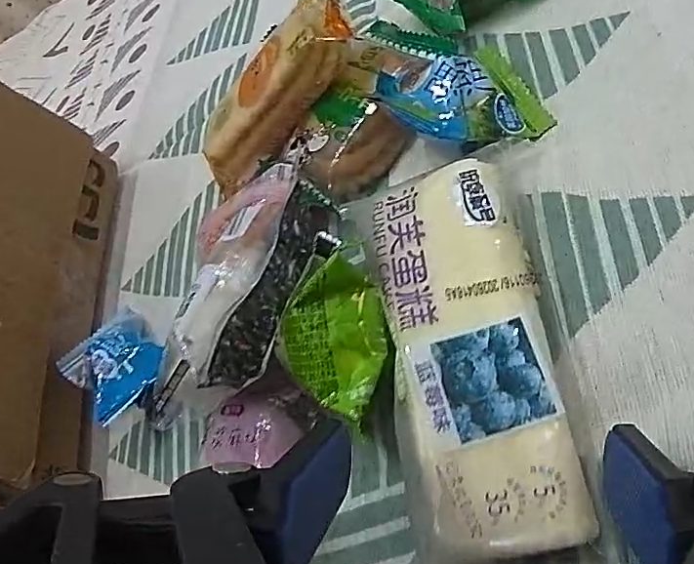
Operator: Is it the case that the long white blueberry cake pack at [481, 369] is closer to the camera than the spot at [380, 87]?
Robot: Yes.
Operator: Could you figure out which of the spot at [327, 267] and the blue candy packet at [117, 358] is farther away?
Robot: blue candy packet at [117, 358]
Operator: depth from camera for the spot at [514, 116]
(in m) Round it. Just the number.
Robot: 0.22
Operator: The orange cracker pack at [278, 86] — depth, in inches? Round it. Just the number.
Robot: 11
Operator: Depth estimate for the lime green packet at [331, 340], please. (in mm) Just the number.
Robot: 197
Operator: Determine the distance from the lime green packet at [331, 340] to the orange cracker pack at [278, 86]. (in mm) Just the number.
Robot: 117
